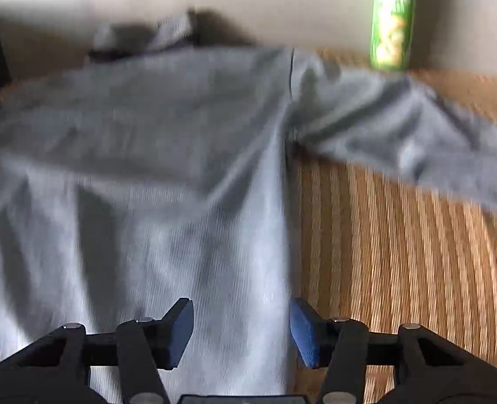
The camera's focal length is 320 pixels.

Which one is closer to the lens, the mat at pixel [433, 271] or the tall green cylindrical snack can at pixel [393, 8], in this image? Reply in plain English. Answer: The mat is closest.
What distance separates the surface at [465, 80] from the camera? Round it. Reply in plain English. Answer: Around 43 centimeters.
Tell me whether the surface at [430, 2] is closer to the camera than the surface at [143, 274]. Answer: No
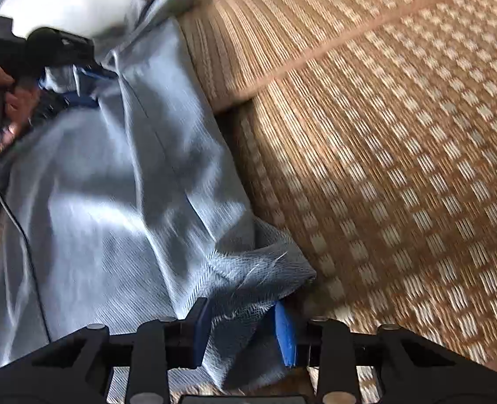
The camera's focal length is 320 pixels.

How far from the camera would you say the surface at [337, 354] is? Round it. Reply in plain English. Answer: I'd say 7 centimeters.
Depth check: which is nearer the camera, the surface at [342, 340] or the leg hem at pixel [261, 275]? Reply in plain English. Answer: The surface at [342, 340] is the nearer one.
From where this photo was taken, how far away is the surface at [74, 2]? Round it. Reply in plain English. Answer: Close to 56 centimeters.
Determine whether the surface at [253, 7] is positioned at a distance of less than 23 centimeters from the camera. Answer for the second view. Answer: No
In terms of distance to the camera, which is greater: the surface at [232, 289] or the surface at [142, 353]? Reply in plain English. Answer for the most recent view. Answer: The surface at [232, 289] is more distant.
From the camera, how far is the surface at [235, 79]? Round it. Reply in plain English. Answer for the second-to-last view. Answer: About 40 centimeters.
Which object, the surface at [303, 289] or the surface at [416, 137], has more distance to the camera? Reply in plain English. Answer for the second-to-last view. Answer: The surface at [416, 137] is further away.
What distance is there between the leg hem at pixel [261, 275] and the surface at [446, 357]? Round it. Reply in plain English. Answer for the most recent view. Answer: 9 centimeters or so.
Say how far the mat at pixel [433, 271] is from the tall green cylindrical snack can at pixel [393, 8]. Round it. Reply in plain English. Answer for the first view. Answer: Somewhere around 35 centimeters.
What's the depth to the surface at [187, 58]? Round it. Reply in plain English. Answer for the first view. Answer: The depth is 44 centimeters.
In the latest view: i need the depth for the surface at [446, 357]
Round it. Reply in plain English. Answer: Close to 7 centimeters.
